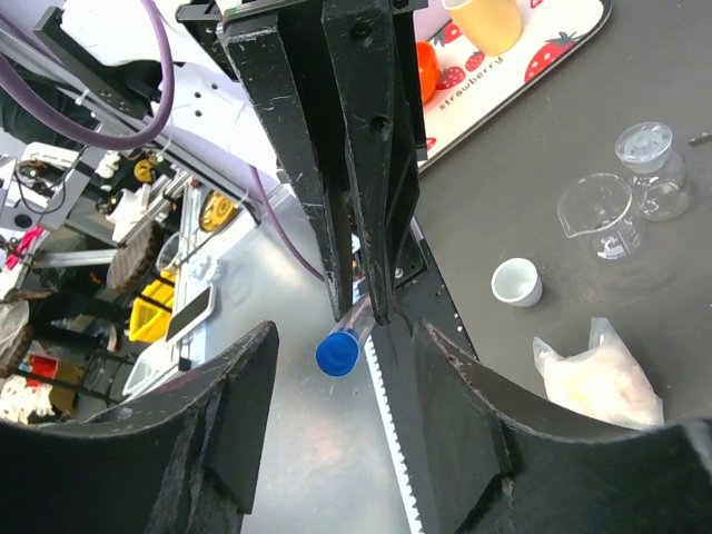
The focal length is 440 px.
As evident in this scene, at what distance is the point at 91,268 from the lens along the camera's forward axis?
120.06 inches

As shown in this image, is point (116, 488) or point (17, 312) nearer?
point (116, 488)

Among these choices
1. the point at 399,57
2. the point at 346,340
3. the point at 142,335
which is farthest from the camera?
the point at 142,335

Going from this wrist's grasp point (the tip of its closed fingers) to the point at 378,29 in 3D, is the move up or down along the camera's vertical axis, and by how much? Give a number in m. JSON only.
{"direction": "up", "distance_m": 0.099}

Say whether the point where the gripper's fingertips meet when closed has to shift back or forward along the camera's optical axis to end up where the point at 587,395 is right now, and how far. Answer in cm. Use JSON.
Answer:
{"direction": "forward", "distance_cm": 19.3}

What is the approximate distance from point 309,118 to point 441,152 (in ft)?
1.576

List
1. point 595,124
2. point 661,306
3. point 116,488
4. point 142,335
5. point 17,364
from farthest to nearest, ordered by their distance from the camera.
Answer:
point 17,364
point 142,335
point 595,124
point 661,306
point 116,488

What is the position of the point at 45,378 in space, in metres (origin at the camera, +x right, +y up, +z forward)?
(-2.091, -0.726, 2.897)

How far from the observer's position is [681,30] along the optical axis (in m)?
0.458

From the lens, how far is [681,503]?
0.033 meters

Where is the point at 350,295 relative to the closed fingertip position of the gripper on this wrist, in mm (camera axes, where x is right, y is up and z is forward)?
(2, 9, 43)

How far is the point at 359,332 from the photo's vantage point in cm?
15.6

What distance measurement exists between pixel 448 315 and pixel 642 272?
0.194 metres

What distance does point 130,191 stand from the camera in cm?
139.2

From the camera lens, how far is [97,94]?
434 mm

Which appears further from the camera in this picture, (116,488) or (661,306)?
(661,306)

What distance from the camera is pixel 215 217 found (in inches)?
40.42

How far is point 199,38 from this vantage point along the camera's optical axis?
0.286m

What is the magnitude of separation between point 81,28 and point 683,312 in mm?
553

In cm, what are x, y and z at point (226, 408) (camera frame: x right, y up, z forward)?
(-2.6, -2.7, 8.6)

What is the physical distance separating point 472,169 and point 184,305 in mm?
672

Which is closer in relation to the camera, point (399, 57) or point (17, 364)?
point (399, 57)

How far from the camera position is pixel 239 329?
2.529ft

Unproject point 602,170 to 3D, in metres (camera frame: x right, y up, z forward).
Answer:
(0.256, 0.104, 0.449)

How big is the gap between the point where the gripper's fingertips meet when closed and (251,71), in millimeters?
97

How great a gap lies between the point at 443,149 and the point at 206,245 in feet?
2.072

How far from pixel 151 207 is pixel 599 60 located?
1261mm
